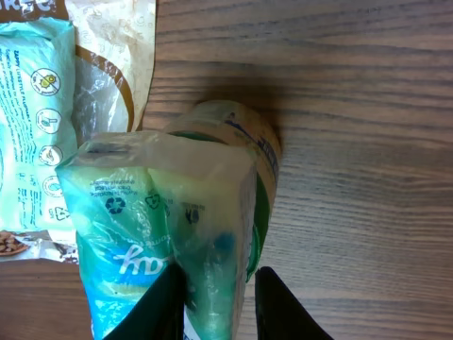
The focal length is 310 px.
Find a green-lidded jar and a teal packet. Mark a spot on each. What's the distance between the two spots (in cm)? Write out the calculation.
Green-lidded jar: pixel (223, 122), depth: about 13.6 cm
Teal packet: pixel (2, 65), depth: about 14.2 cm
Difference across the image: about 10.8 cm
Depth difference = 14.2 - 13.6 = 0.6 cm
Distance = sqrt(difference across the image^2 + depth difference^2) = sqrt(10.8^2 + 0.6^2) = 10.8 cm
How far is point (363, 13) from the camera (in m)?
0.141
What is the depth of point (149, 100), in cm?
18.5
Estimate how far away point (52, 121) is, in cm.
15.6
